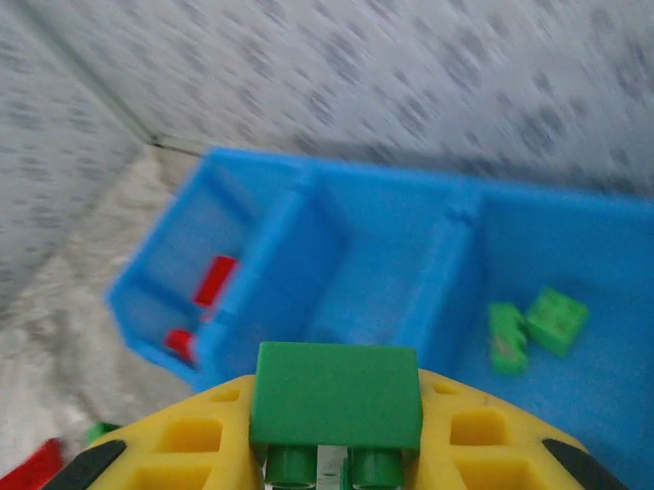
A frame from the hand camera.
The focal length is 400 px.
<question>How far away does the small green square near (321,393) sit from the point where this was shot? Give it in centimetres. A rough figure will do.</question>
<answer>It's about 7 centimetres away.</answer>
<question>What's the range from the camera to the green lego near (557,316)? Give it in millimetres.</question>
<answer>Close to 299 millimetres.</answer>
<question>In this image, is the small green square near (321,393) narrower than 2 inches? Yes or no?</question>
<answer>yes</answer>
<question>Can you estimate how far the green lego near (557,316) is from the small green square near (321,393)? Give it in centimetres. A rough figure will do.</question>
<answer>About 29 centimetres apart.</answer>
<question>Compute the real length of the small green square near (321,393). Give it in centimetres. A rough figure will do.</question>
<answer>Somewhere around 3 centimetres.</answer>
